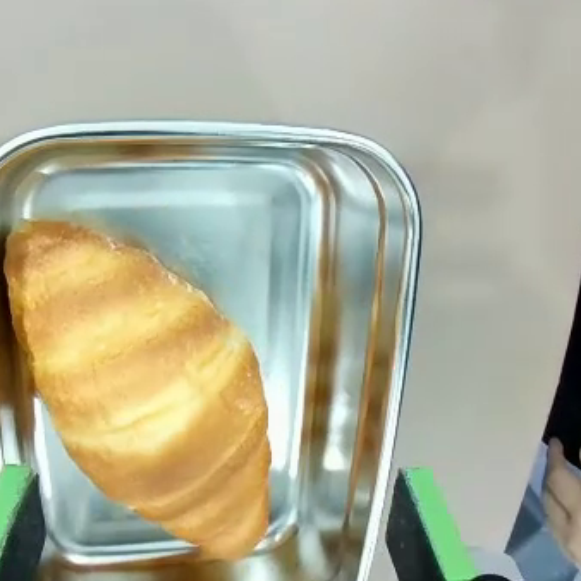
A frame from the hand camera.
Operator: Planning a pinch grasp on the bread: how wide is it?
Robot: 0.065 m
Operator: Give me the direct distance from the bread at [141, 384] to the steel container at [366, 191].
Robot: 0.088 m
